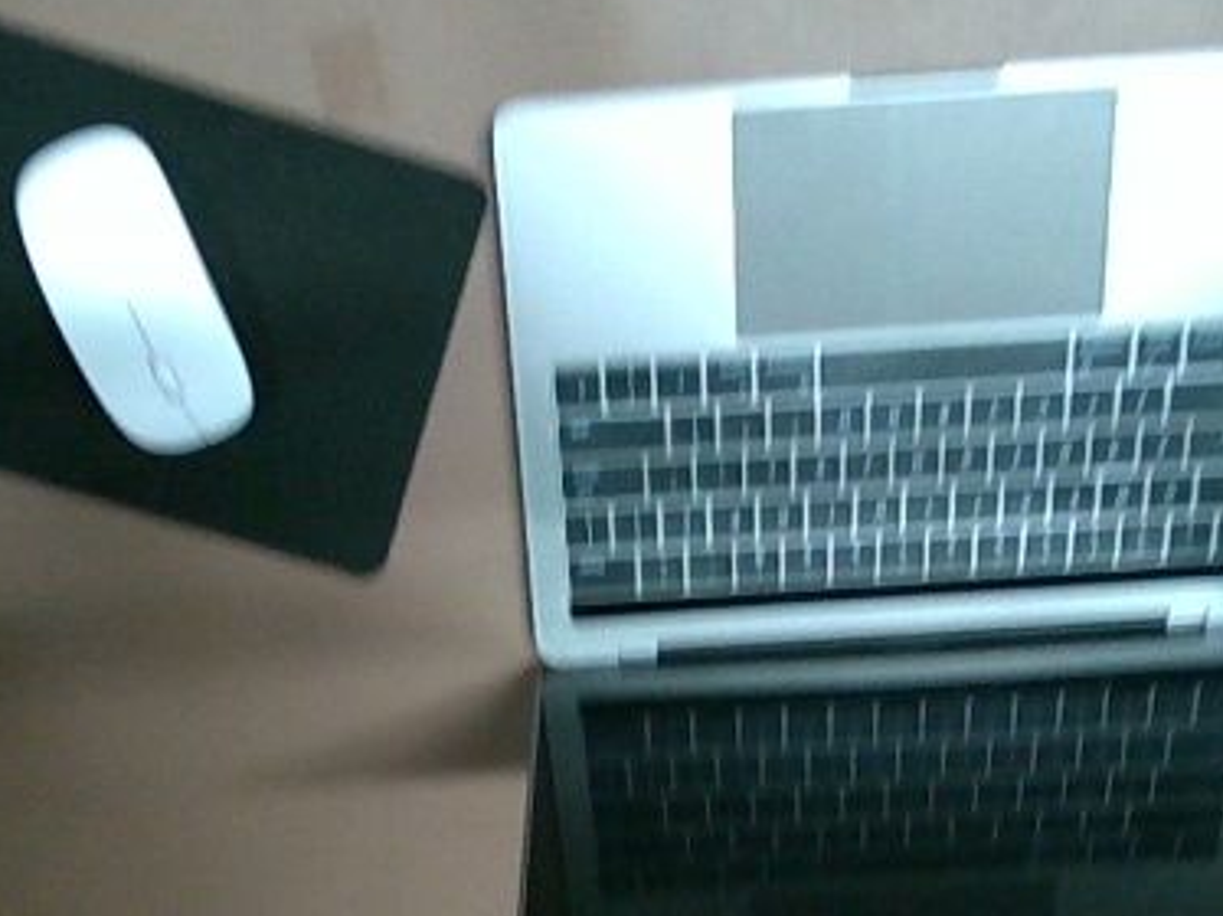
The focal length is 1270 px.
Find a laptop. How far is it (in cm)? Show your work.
Pixel: (913, 361)
Endpoints: (924, 77), (959, 639)
Apparent size = sqrt((959 - 924)^2 + (639 - 77)^2) = 563 px
Physical size ≈ 21.2 cm
Distance = focal length * physical size / apparent size = 1270 * 21.2 / 563 = 47.8 cm
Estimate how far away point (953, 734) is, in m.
0.435
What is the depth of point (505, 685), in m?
0.522
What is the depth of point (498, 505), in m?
0.495
